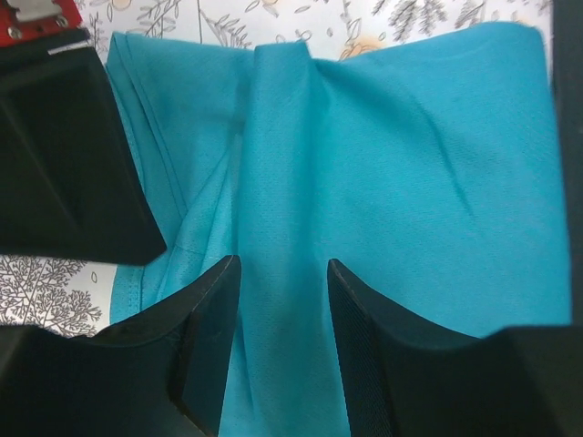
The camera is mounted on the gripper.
**What's the camera's distance to the point at (400, 292) (centimetres)? Digits only.**
16.2

**What's the camera's distance to the point at (19, 386) (centimetres)? Digits only.**
3.2

**What's the camera's distance to the point at (187, 358) (centimetres)? Digits only.**
7.2

**What's the camera's distance to the point at (426, 335) (centimetres)? Digits only.**
7.0

